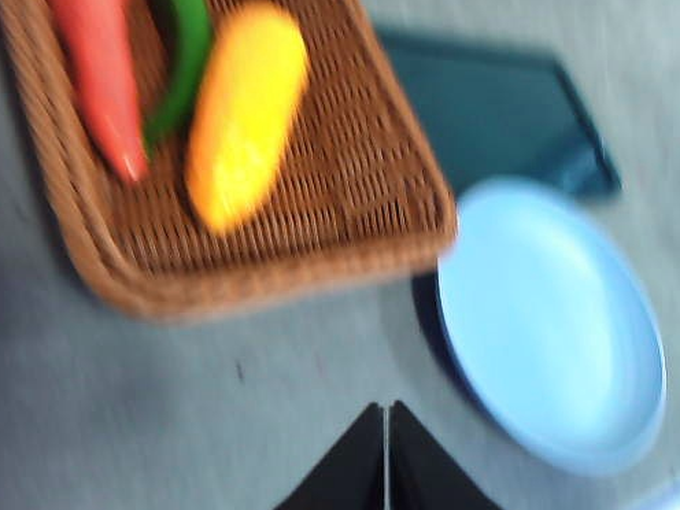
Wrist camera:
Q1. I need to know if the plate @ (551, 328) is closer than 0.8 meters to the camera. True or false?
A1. true

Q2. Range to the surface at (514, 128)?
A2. about 0.516 meters

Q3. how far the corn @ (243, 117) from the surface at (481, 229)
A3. about 0.203 meters

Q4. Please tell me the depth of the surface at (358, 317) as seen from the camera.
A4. about 0.362 meters

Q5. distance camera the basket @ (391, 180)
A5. about 0.360 meters

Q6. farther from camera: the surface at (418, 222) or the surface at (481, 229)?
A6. the surface at (481, 229)

